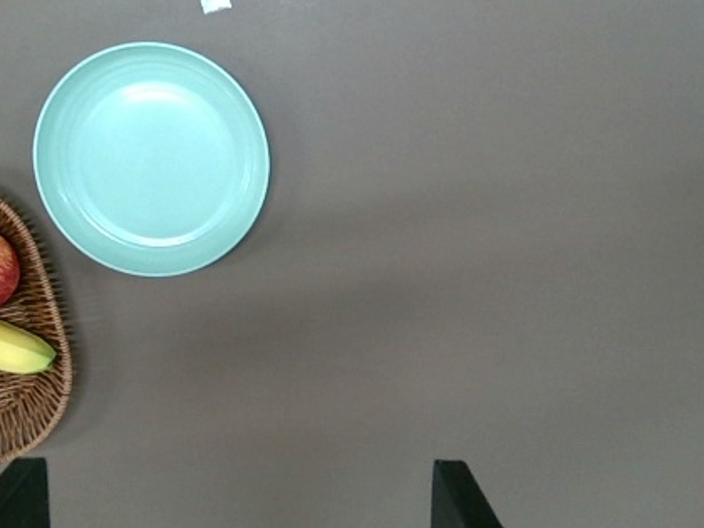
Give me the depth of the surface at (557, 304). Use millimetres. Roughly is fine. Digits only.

634

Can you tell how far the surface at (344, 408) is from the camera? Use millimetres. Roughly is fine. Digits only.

636

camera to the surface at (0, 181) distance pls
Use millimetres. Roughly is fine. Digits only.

540

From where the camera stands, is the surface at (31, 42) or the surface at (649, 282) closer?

surface at (31, 42)

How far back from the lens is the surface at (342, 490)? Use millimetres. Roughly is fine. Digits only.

660

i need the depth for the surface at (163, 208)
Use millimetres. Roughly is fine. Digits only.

559

